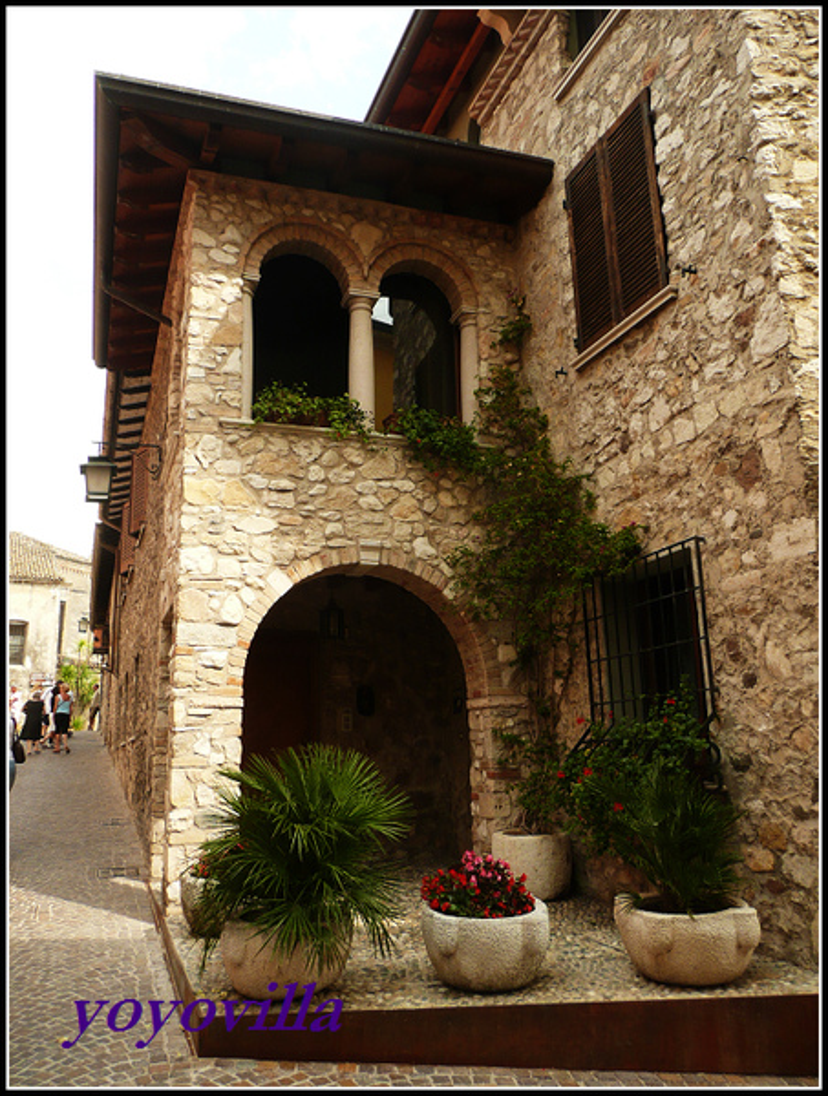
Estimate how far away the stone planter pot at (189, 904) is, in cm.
517.8
